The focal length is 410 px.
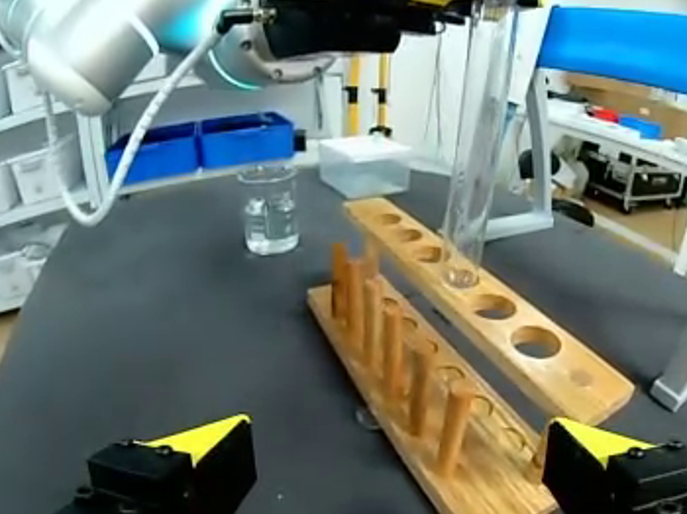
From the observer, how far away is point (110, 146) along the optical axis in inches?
69.98

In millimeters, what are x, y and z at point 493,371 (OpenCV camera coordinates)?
(102, 79, 264)

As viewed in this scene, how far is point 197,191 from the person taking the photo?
673 mm

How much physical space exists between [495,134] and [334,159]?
0.457 m

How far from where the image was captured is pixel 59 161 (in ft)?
4.876

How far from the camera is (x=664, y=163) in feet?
4.398

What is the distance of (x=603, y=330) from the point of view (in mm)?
289

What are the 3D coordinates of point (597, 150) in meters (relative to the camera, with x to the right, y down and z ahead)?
(2.072, -0.927, 2.891)

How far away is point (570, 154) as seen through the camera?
9.695 feet

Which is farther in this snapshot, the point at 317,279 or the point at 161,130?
the point at 161,130

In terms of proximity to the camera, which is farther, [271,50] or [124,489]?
[271,50]

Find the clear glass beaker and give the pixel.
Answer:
[269, 208]

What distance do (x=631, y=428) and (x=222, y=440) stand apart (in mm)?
236

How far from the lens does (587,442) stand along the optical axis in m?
0.089

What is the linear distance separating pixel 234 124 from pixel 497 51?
7.078 feet

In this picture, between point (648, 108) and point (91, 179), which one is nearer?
point (91, 179)

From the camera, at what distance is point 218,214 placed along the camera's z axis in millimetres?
560

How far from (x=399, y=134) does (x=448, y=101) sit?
1.440 feet
